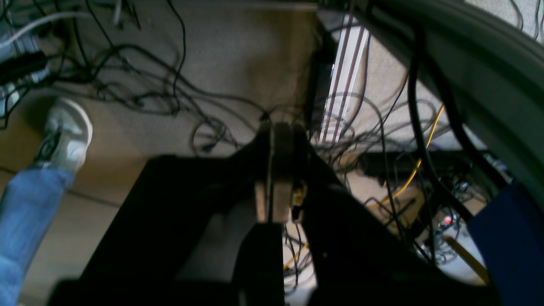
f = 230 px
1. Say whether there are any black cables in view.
Yes, there are many black cables in view.
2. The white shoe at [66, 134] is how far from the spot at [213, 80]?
46.2cm
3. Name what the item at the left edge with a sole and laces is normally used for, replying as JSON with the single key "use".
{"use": "protecting and covering a foot while walking"}
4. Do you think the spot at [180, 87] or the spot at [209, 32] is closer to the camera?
the spot at [209, 32]
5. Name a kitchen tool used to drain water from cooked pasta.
A colander
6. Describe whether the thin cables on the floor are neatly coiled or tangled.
The thin cables on the floor are loose and tangled.
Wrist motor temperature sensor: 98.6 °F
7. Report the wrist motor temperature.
98.6 °F
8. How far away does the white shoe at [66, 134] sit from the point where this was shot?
65.6cm
